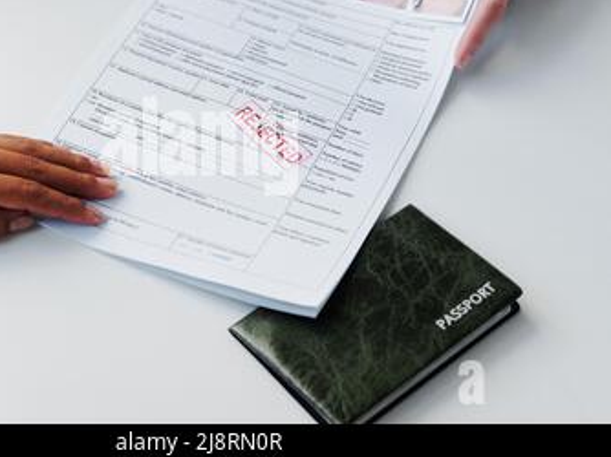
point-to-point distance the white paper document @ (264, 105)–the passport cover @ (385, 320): 18.1 centimeters
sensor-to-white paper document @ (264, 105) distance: 95.7 centimeters
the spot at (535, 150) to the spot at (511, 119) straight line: 2.9 centimeters
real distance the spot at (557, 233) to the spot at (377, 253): 11.8 centimeters
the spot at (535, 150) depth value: 94.2 centimeters
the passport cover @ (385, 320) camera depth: 85.5 centimeters
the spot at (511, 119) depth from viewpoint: 95.7 centimeters
